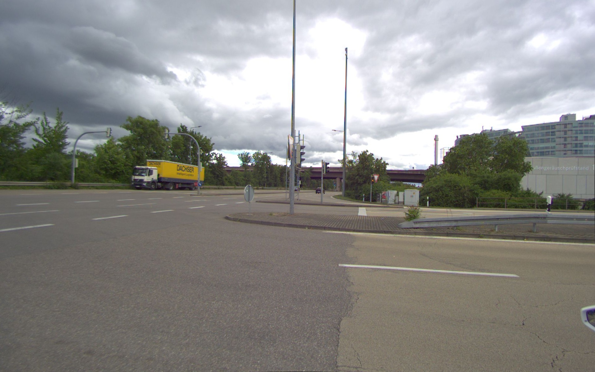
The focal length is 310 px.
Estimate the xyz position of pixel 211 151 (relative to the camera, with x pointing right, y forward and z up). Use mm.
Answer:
(-17929, 62211, 7234)

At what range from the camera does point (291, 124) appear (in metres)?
14.8

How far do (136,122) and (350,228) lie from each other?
43632mm

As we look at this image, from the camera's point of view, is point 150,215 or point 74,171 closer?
point 150,215

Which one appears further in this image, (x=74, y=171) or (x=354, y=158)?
(x=354, y=158)

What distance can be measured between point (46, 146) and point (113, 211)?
2910 cm

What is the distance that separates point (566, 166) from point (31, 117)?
3920 inches

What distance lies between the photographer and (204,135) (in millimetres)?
59817

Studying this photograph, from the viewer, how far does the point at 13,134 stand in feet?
91.6

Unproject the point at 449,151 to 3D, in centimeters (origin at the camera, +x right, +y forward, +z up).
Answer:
(2957, 6012, 700)

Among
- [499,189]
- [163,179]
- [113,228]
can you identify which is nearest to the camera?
[113,228]

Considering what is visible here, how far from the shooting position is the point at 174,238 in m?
7.42

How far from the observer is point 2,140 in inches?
1095

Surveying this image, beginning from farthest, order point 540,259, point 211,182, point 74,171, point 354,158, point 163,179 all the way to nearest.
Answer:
point 211,182 → point 354,158 → point 163,179 → point 74,171 → point 540,259

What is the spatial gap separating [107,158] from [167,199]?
87.2 ft

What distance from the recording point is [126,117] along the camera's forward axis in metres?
43.5

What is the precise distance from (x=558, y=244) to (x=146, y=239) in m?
10.6

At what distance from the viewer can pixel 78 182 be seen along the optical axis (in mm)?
34186

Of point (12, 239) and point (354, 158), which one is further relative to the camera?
point (354, 158)

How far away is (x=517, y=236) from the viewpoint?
30.2 feet

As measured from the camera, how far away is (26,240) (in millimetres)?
6622

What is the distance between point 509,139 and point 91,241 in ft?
217

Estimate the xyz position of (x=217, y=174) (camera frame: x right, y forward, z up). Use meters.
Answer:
(-18.53, 68.84, 3.08)
